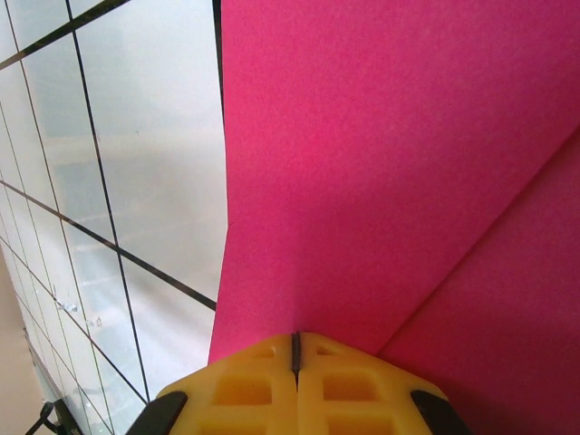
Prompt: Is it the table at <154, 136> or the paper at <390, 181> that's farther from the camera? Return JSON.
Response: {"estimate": "table"}

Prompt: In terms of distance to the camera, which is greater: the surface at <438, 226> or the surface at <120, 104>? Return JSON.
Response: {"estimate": "surface at <120, 104>"}

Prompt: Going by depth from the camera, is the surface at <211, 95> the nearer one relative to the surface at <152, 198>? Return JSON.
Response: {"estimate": true}

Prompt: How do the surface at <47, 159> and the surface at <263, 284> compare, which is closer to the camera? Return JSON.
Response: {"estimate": "surface at <263, 284>"}

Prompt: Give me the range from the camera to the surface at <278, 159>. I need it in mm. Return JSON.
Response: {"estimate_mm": 82}

